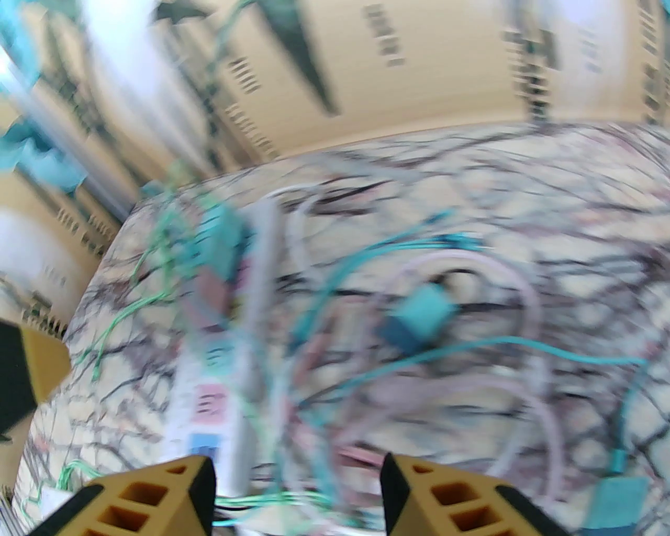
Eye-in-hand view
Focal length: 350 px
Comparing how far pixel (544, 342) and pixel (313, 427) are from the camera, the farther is pixel (313, 427).
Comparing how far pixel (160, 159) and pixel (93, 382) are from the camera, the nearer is pixel (93, 382).
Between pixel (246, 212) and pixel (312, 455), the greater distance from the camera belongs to pixel (246, 212).
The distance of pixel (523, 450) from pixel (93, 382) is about 48.1 cm.
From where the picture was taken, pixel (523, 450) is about 16.0 cm away.
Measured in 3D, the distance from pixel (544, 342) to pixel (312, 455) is 18.2 cm.
